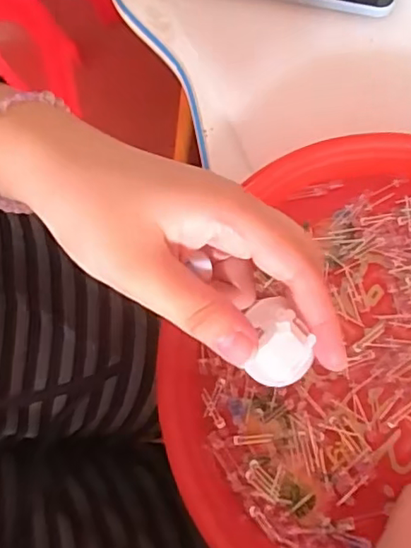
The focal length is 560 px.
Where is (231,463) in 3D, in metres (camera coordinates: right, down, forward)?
(0.015, 0.091, 0.310)

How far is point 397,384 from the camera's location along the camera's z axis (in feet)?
1.014

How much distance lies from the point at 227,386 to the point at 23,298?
16.0 centimetres

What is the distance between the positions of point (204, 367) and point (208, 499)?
0.060m

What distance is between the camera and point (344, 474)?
1.003 ft

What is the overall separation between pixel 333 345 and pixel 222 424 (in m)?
0.104

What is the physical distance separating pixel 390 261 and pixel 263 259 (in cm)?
12.7

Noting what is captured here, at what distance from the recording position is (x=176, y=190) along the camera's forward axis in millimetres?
212

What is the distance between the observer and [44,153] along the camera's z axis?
8.67 inches

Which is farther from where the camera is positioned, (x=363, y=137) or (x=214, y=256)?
(x=363, y=137)

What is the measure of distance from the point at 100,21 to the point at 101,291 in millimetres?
775

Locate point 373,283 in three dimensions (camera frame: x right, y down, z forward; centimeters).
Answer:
(9.5, 0.4, 31.7)

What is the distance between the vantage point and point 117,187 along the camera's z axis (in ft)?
0.699

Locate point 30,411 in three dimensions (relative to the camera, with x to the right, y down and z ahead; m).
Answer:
(-0.114, 0.085, 0.412)

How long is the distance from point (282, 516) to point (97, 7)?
926mm

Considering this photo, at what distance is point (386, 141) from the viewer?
305 millimetres

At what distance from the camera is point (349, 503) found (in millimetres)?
305

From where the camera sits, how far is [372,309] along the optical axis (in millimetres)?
316

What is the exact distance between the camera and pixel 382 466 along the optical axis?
30.6cm
